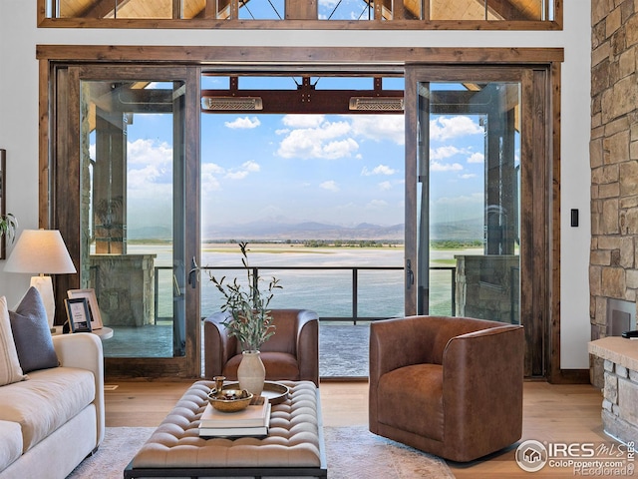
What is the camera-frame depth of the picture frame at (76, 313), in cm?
412.9
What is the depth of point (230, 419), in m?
2.555
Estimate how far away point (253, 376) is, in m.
3.023
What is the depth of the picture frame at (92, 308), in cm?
432.2
